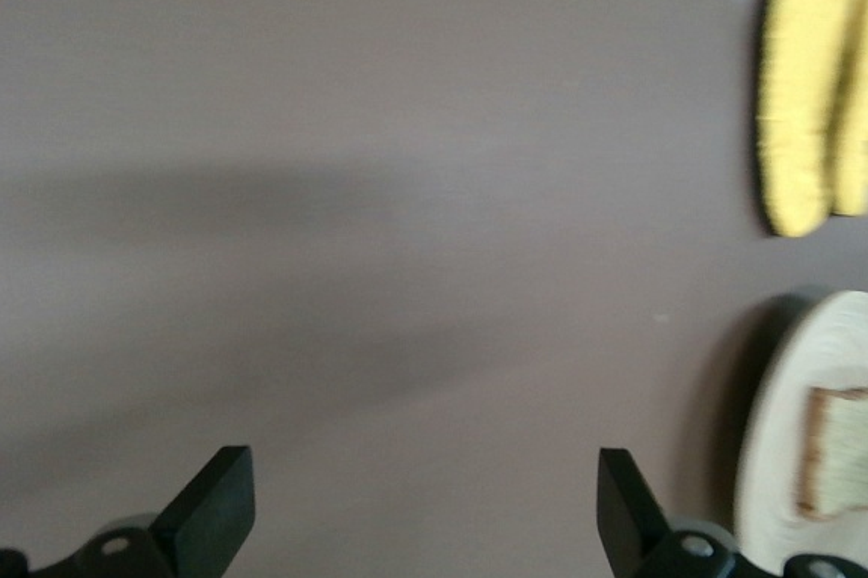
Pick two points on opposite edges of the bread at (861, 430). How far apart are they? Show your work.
Physical span ≈ 11.9 cm
Edges: (856, 508), (864, 389)
Span in pixels = √((864 − 856)² + (508 − 389)²) = 119 px
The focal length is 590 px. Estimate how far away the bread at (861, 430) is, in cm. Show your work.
Depth = focal length × physical span / span in pixels = 590 × 11.9 / 119 = 59.0 cm
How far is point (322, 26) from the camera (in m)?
0.278
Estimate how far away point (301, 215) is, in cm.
27.7
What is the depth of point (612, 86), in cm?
38.6
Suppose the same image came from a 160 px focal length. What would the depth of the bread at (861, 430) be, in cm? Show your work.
Depth = focal length × physical span / span in pixels = 160 × 11.9 / 119 = 16.0 cm
